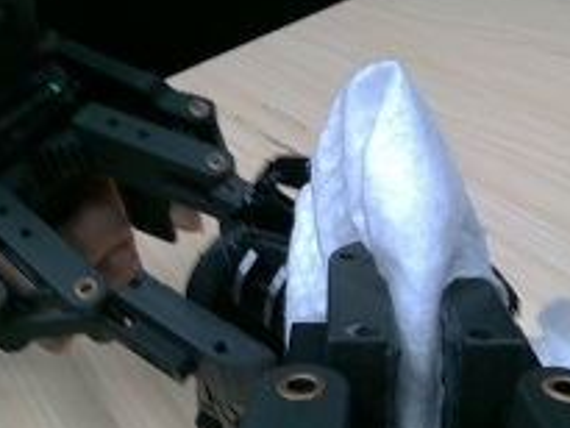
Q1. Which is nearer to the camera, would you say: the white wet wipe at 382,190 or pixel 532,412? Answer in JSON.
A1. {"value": "pixel 532,412"}

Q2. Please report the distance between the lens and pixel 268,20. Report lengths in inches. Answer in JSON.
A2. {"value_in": 41.5}

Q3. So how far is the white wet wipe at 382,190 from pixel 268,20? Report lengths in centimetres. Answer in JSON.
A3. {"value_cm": 101.5}

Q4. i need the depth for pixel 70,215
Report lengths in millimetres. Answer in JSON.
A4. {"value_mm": 203}

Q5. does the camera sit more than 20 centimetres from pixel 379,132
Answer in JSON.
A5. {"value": false}

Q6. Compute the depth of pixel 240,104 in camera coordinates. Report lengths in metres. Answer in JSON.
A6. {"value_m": 0.494}

